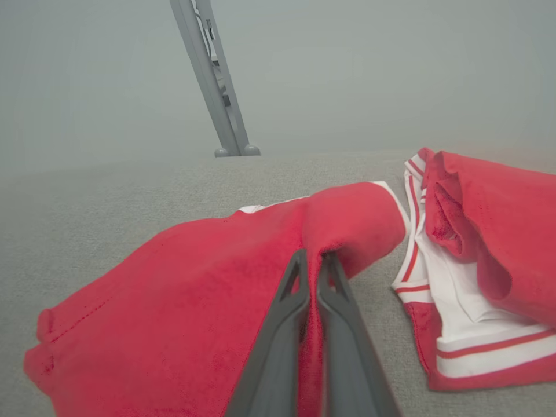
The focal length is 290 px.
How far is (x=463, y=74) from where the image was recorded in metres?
0.512

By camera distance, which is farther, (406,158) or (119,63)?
(119,63)

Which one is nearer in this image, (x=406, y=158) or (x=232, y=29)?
(x=406, y=158)

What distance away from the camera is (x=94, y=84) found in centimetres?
71.7

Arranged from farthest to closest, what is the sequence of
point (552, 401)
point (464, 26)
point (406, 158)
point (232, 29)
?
point (232, 29)
point (464, 26)
point (406, 158)
point (552, 401)

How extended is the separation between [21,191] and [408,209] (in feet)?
1.735

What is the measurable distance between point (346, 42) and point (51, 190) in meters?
0.538

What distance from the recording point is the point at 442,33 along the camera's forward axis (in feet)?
1.597

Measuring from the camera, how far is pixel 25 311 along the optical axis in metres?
0.233

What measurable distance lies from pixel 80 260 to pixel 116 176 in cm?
18.4

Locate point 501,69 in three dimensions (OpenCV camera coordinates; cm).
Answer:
(40.5, -25.6, 48.7)

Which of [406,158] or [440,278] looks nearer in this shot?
[440,278]

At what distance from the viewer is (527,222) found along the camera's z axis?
166 millimetres

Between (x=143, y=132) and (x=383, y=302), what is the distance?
0.763 metres

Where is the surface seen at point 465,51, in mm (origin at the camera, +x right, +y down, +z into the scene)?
(336, -282, 490)

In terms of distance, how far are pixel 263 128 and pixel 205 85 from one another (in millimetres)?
151

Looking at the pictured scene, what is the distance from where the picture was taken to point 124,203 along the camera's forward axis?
0.348 m

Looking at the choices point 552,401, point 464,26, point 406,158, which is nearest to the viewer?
point 552,401

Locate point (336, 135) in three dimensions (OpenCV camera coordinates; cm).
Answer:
(13.5, -16.7, 65.7)

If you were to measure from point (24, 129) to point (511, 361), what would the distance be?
1.132m

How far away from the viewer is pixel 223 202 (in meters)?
0.306

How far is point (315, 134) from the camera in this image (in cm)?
67.0

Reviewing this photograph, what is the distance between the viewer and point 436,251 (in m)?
0.190
